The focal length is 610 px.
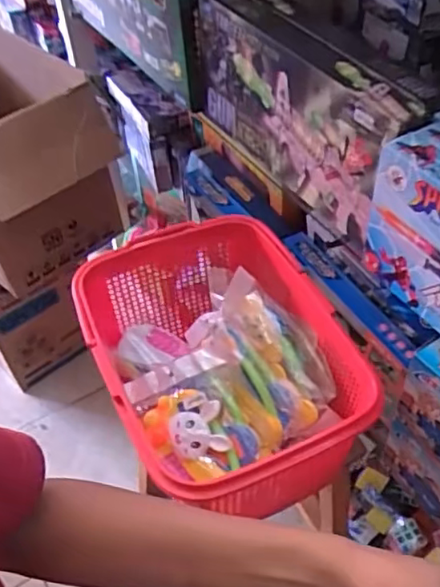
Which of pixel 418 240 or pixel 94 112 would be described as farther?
pixel 94 112

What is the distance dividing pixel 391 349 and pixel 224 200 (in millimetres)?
449

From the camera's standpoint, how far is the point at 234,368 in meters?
0.80

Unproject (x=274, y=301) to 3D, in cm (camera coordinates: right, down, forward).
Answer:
(8.0, 1.2, 87.5)

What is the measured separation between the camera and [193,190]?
122.5 cm

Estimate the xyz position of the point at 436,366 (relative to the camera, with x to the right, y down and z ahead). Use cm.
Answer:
(27.4, 9.3, 74.0)

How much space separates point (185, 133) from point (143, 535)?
3.561 ft

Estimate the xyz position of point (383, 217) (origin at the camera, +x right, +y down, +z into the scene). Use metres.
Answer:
(0.205, -0.094, 0.748)

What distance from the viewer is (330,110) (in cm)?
79.2

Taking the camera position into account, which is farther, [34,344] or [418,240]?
[34,344]

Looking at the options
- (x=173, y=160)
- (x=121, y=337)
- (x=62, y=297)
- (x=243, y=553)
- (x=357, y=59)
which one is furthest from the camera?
(x=62, y=297)

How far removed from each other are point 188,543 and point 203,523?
0.02m

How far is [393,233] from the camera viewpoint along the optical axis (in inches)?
29.35

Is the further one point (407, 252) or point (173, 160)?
point (173, 160)

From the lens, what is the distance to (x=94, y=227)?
1275 millimetres

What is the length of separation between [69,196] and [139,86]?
387 millimetres

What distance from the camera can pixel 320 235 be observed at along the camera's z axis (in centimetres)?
105.1

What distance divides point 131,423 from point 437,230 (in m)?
0.41

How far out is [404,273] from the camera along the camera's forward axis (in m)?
0.76

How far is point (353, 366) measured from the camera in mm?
744

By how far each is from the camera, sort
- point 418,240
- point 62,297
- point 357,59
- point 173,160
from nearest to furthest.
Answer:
point 418,240 < point 357,59 < point 173,160 < point 62,297

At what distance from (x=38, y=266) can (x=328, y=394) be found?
0.66m

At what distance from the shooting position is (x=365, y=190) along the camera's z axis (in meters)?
0.79
